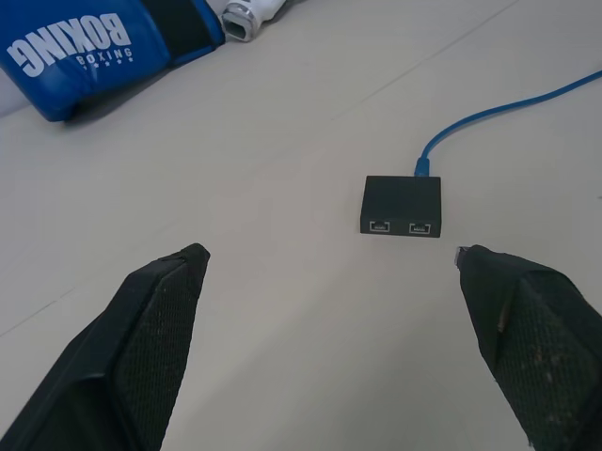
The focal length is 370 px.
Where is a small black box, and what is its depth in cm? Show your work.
Pixel: (402, 206)
Endpoints: (362, 205), (440, 207)
Span in the image = sqrt((440 - 362)^2 + (207 - 205)^2) = 78 px
Actual span ≈ 5.1 cm
Distance = focal length * actual span / span in the image = 370 * 5.1 / 78 = 24.2 cm
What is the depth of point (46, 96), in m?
0.403
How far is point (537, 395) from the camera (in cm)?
6.7
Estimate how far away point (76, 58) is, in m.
0.409
